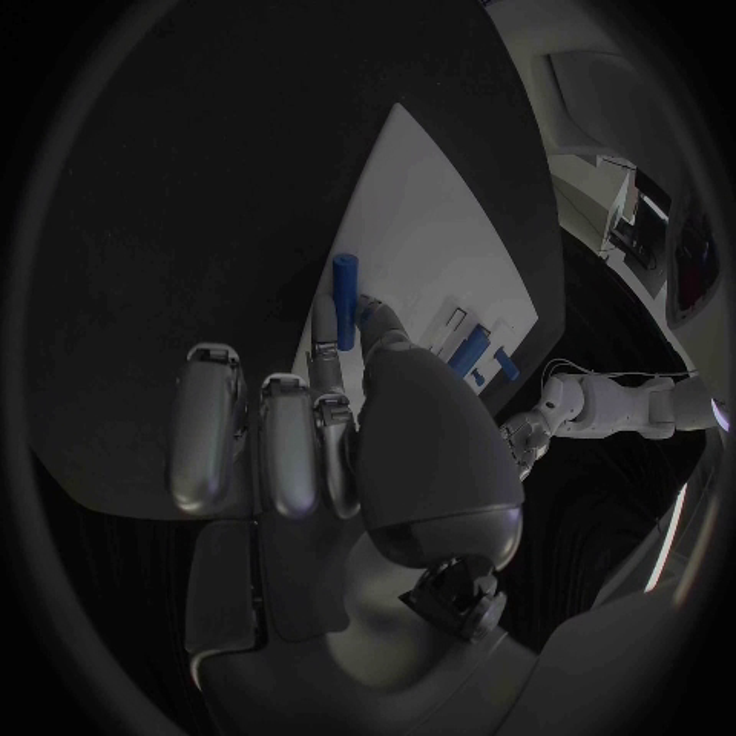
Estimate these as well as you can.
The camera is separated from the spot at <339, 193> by 9.6 centimetres.
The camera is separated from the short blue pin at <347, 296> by 12.4 centimetres.
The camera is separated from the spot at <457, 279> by 16.6 centimetres.
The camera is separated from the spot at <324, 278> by 12.2 centimetres.
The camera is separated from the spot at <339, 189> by 9.4 centimetres.
